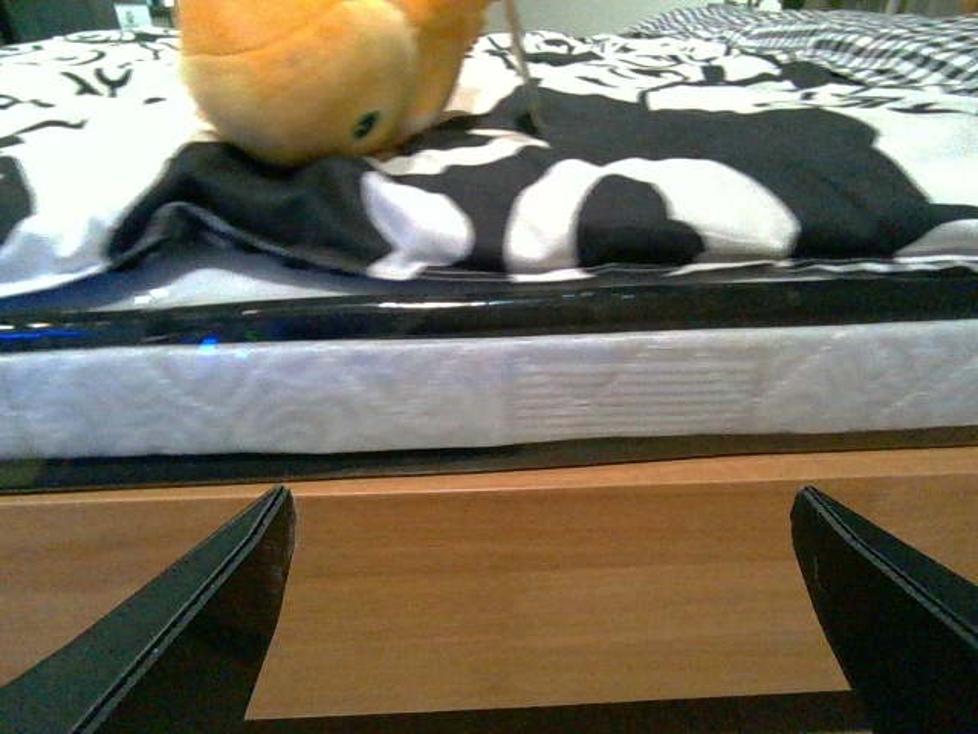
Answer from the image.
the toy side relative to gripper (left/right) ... left
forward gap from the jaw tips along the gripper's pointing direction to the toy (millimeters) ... 212
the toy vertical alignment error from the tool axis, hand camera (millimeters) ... up 53
